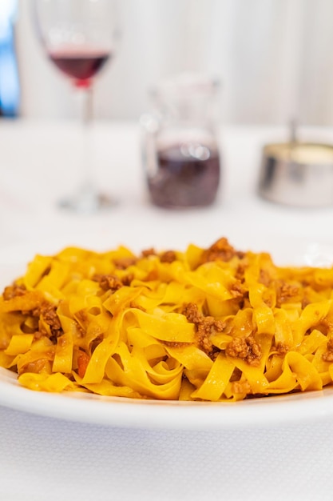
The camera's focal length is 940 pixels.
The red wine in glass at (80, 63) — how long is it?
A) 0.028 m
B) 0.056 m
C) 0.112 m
B
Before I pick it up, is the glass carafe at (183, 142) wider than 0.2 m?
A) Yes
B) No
B
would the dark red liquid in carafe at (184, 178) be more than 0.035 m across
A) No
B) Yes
B
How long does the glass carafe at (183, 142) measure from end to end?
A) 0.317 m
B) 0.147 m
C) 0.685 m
B
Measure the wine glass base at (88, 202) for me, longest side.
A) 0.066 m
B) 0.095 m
A
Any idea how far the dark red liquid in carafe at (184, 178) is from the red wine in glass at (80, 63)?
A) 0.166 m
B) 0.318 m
A
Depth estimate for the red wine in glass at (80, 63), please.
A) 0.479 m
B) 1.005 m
B
